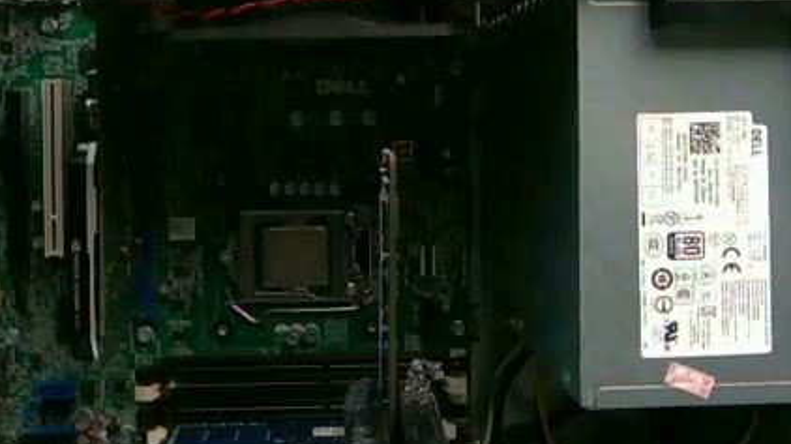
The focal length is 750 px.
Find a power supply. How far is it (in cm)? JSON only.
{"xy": [701, 225], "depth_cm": 23.4}
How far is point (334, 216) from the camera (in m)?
0.369
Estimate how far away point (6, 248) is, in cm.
36.4
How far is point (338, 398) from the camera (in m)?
0.364
